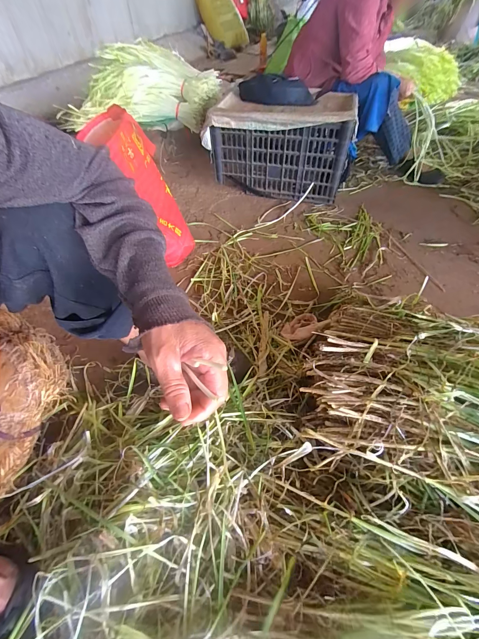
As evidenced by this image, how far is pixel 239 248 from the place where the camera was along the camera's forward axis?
94.9cm

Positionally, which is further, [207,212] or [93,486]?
[207,212]

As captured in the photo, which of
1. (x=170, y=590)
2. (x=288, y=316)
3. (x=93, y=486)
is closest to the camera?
(x=170, y=590)

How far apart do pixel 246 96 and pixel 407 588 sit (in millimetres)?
1379

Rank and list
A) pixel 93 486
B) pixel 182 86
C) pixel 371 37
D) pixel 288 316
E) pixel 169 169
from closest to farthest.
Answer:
pixel 93 486 < pixel 288 316 < pixel 371 37 < pixel 182 86 < pixel 169 169

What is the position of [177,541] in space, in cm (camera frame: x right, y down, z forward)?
(-9.0, 32.5, 42.4)

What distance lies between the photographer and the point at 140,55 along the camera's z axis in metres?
1.12

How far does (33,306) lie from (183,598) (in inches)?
30.09

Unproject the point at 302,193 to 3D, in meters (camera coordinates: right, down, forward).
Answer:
(0.252, -0.501, 1.113)

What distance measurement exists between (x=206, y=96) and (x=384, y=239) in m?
0.94

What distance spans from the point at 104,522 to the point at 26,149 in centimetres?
46.7

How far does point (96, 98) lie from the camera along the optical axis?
1.16 m

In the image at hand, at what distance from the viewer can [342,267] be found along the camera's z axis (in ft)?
2.92

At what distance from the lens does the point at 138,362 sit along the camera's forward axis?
1.980 ft

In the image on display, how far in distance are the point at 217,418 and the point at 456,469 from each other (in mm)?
371

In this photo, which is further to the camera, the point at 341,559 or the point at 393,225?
the point at 393,225

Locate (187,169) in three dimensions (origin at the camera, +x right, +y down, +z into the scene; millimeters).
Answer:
(-248, -727, 1347)

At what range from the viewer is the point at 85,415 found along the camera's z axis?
55.4 cm

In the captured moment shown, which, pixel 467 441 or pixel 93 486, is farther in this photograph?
pixel 93 486

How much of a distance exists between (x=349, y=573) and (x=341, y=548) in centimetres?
3.6

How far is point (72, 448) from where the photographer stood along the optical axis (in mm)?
512

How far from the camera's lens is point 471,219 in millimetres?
1062

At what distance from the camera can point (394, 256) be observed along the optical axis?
36.62 inches
